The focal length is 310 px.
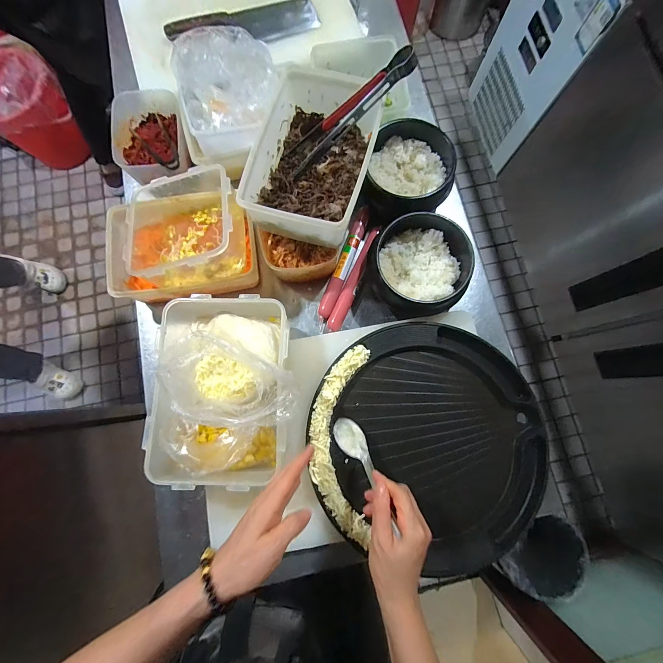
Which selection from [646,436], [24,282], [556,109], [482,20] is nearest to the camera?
[646,436]

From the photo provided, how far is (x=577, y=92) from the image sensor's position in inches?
40.56

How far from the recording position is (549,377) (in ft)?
4.084

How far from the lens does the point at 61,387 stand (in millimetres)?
1180

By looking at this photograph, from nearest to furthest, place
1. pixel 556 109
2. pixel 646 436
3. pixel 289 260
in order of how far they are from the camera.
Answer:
pixel 289 260 → pixel 646 436 → pixel 556 109

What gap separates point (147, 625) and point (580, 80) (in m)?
1.638

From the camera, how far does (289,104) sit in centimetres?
45.5

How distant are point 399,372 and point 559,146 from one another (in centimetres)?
121.7

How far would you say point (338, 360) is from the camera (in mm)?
459

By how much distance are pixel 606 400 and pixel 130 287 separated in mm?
1369

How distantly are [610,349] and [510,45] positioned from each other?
3.389 feet

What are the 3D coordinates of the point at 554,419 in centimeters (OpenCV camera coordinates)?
(89.6, 35.2, 123.8)

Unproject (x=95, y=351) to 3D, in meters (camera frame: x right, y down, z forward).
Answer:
(-0.967, 0.082, 1.264)

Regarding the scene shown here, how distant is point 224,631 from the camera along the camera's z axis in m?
0.364

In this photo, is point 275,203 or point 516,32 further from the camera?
point 516,32

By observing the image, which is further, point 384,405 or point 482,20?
point 482,20

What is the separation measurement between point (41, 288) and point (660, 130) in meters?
2.230

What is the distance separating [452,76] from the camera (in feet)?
4.789

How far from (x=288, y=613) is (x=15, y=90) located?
181.9 centimetres

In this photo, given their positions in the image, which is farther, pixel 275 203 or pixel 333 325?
pixel 333 325

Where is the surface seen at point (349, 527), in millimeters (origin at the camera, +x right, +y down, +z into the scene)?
(24, 262, 413)

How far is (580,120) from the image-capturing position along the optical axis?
1.055 m

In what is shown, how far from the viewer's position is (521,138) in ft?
3.480
